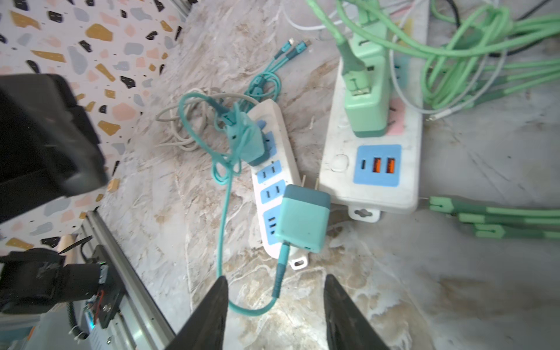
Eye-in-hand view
Prompt: In the direction the gripper is pointing, how far off is the short power strip located at x=275, y=174?
Response: 13.5cm

Prompt: The gripper should point straight at the larger white power strip located at x=370, y=168. How far must it move in each in-plane direction?
Response: right: 7.8cm and up: 1.8cm

Prompt: Is the teal plug located at x=306, y=203 found on the right side of the jaws from the camera's view?
Response: yes

Prompt: Distance from the jaw tips to the larger white power strip located at x=370, y=168 along the approach axis?
Response: 8.7cm

Prompt: Along the approach axis, how far is the teal plug located at x=306, y=203 ahead of the jaws?
Response: 7.5cm

